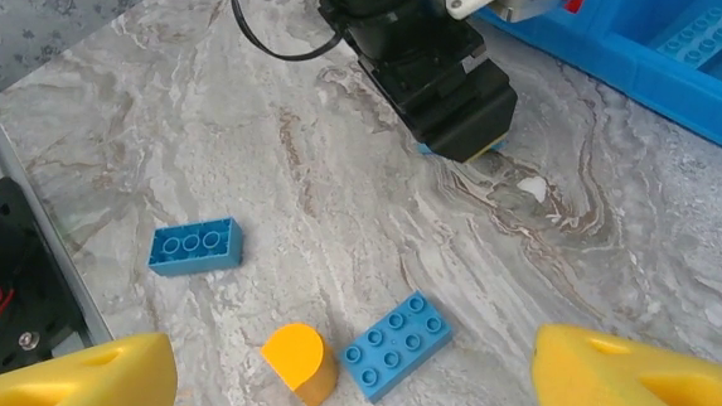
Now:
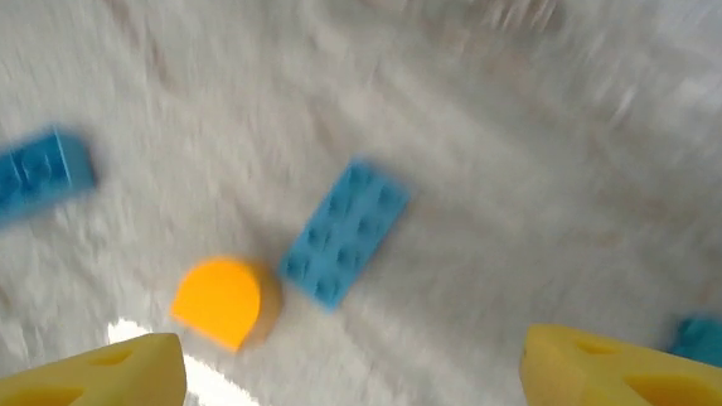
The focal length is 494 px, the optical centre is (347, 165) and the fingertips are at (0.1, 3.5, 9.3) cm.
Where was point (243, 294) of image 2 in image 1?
[311, 347]
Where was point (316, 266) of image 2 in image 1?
[368, 358]
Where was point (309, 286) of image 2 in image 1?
[358, 372]
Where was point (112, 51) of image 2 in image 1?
[281, 180]
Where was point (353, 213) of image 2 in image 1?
[405, 329]
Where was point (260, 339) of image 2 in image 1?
out of view
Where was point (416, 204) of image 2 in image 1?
[458, 342]
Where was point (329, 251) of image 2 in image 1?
[380, 350]
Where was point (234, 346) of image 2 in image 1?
[292, 387]
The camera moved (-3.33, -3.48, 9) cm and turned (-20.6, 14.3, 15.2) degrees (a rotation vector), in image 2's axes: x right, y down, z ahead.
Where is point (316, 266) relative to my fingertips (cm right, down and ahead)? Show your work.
Same point in image 1: (368, 358)
Lens distortion: small
With the camera's turn undone = (368, 358) rotated by (20.6, -14.3, -15.2) degrees = (271, 178)
Disparity in y = 178 - 266 = -88 px
Pixels from centre = 178 - 165 = 13 px
Depth = (focal length * move down - pixels from centre * move ahead) / disparity = (494 * (-3.48) - 13 * 9) / (-88) = (-1719.12 - 117) / (-88) = -1836.12 / (-88) = 20.9 cm
Right of the camera = (x - centre x) * depth / focal length = (316 - 347) * 20.9 / 494 = -1.3 cm
Down from the camera = (y - centre y) * depth / focal length = (266 - 165) * 20.9 / 494 = 4.3 cm
Offset = (right, down, depth) - fingertips = (-1.3, 4.3, 20.9) - (0.1, 3.5, 9.3) = (-1.4, 0.8, 11.6) cm
Between the fingers? no
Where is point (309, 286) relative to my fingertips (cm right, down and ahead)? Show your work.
Same point in image 1: (358, 372)
Lens distortion: small
With the camera's turn undone = (358, 372) rotated by (20.6, -14.3, -15.2) degrees = (265, 193)
Disparity in y = 193 - 286 = -93 px
Pixels from centre = 193 - 165 = 28 px
Depth = (focal length * move down - pixels from centre * move ahead) / disparity = (494 * (-3.48) - 28 * 9) / (-93) = (-1719.12 - 252) / (-93) = -1971.12 / (-93) = 21.2 cm
Right of the camera = (x - centre x) * depth / focal length = (309 - 347) * 21.2 / 494 = -1.6 cm
Down from the camera = (y - centre y) * depth / focal length = (286 - 165) * 21.2 / 494 = 5.2 cm
Offset = (right, down, depth) - fingertips = (-1.6, 5.2, 21.2) - (0.1, 3.5, 9.3) = (-1.7, 1.7, 11.9) cm
Between the fingers? no
